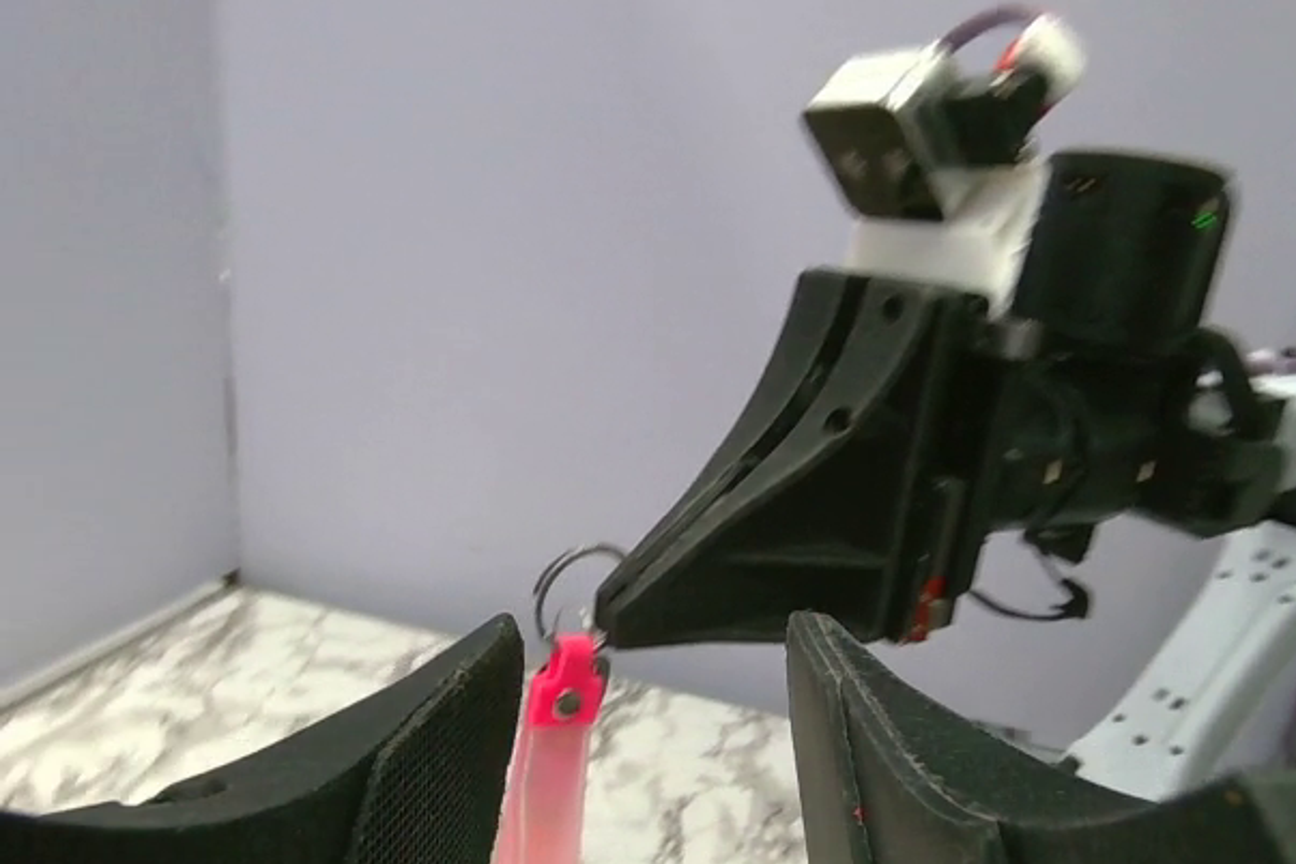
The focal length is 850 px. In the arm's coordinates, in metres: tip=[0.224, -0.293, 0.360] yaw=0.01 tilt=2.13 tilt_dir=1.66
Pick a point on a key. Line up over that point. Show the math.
Key: pixel (540, 828)
Spot straight below the gripper: below the image
Gap right in the image ~ -0.022 m
Gap up in the image ~ 0.040 m
Image right, in the arm's axes = (cos(yaw), sin(yaw)) = (cos(0.01), sin(0.01)) = (1.000, 0.010)
Image up, in the arm's axes = (-sin(yaw), cos(yaw)) = (-0.010, 1.000)
Move = gap right * image right + gap up * image up = -0.022 * (1.000, 0.010) + 0.040 * (-0.010, 1.000) = (-0.022, 0.040) m
Target = tip + move = (0.224, -0.293) + (-0.022, 0.040) = (0.202, -0.253) m
Distance to move = sqrt((-0.022)**2 + 0.040**2) = 0.046 m
Lined up before the move (within 0.02 m)? 0.046 >= 0.02, so no
